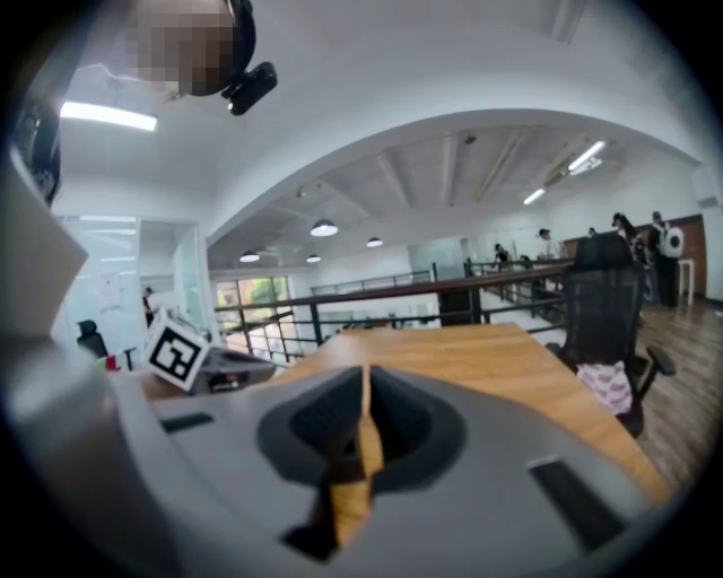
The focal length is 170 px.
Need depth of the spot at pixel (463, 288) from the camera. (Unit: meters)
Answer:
About 1.01 m
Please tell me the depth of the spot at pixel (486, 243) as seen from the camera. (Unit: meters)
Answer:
About 5.61 m
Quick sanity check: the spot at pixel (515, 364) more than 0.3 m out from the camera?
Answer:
Yes
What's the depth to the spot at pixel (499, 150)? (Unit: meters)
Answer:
About 2.69 m
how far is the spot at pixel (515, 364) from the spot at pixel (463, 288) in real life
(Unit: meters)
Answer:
About 0.66 m
